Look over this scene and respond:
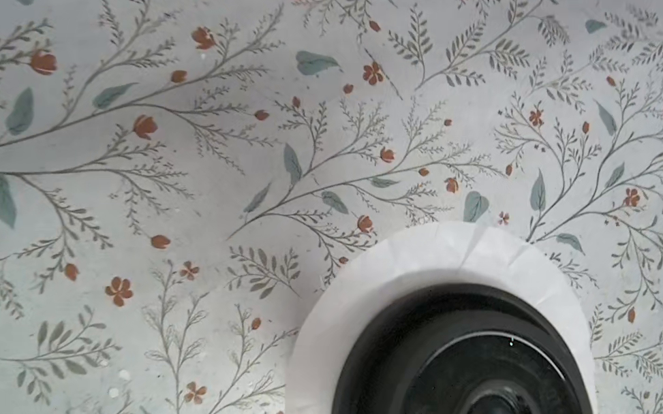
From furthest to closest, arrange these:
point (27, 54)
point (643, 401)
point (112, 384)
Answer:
1. point (643, 401)
2. point (27, 54)
3. point (112, 384)

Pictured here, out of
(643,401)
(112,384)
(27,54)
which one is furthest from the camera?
(643,401)

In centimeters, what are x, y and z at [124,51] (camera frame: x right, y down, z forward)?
(-14.0, -9.6, 32.4)

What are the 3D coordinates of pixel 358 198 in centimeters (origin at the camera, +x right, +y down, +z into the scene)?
(1.8, -0.4, 33.4)

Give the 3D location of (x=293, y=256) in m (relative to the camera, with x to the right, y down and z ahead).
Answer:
(-0.027, 0.033, 0.315)

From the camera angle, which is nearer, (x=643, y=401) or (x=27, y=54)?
(x=27, y=54)

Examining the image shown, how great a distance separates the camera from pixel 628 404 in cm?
34.0

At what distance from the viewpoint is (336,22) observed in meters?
0.360

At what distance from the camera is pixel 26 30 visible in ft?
1.029

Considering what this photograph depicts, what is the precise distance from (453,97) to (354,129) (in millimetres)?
84

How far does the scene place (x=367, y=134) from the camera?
0.346 metres

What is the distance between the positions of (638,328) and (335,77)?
0.992ft

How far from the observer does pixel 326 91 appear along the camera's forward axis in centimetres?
34.7

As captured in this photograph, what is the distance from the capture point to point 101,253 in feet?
0.956

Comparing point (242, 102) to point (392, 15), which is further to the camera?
point (392, 15)

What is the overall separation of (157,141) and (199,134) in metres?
0.027

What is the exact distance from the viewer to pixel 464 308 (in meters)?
0.141

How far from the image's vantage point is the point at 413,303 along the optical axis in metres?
0.144

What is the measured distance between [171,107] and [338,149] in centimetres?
11.7

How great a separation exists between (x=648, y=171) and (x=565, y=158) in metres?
0.079

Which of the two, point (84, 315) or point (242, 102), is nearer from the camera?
point (84, 315)

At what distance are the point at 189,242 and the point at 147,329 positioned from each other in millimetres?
59

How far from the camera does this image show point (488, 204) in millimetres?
354
